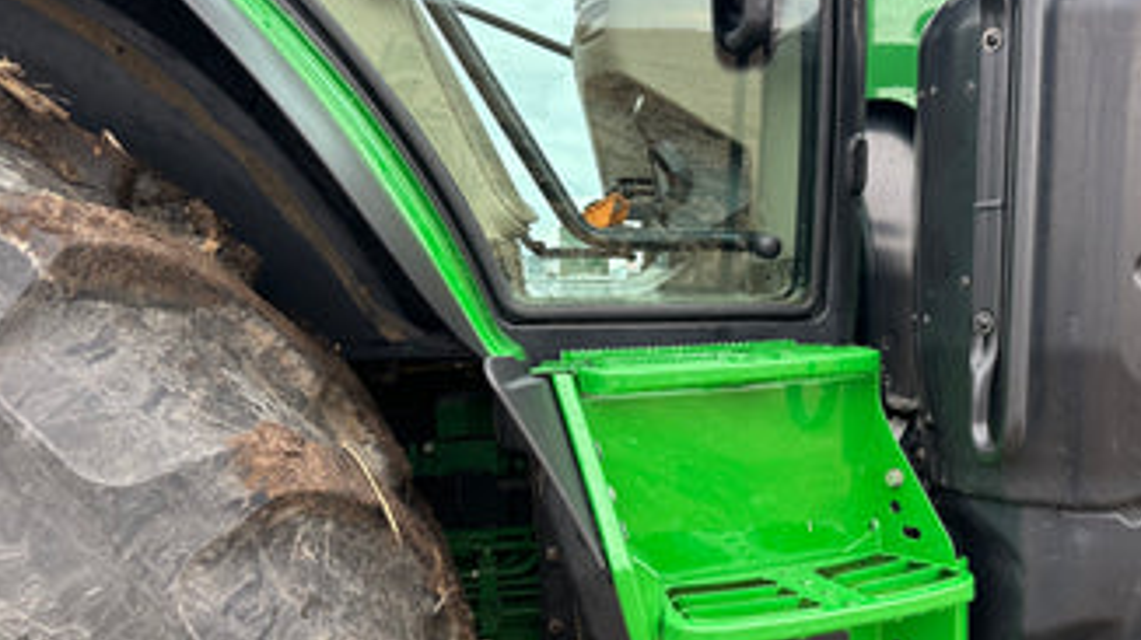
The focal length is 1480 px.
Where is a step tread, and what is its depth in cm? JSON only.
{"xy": [806, 599], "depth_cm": 187.6}
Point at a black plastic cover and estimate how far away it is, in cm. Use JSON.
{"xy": [1086, 306], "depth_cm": 185.6}
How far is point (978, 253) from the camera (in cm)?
188.6
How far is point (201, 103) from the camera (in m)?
1.918
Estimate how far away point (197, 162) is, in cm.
194.6
